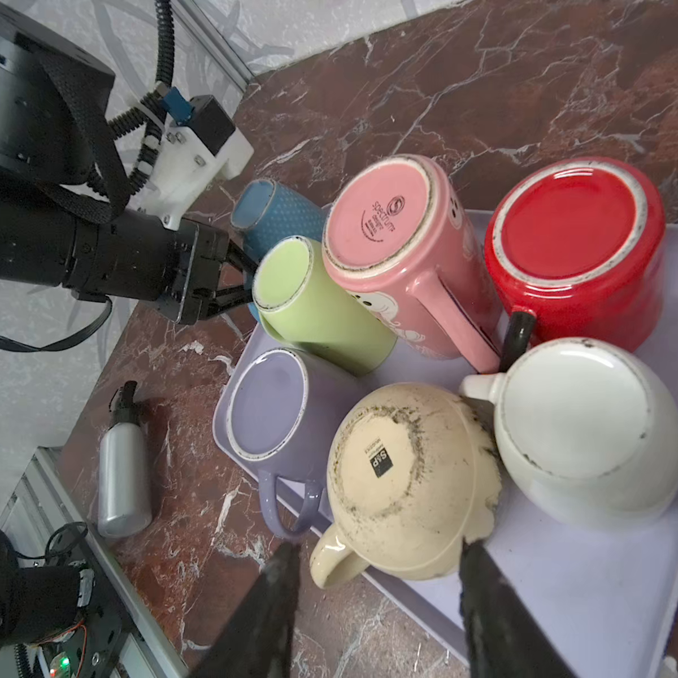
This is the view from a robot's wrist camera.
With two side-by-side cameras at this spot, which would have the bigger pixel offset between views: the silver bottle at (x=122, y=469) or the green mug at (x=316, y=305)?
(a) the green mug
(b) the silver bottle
a

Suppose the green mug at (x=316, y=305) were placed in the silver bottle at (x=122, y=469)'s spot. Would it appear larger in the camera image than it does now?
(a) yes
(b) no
b

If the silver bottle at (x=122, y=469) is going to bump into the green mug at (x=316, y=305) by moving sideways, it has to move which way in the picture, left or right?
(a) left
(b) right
b

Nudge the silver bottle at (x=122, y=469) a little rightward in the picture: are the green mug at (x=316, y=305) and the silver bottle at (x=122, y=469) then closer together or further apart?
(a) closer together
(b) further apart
a

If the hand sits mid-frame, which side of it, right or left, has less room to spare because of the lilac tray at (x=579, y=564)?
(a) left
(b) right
b

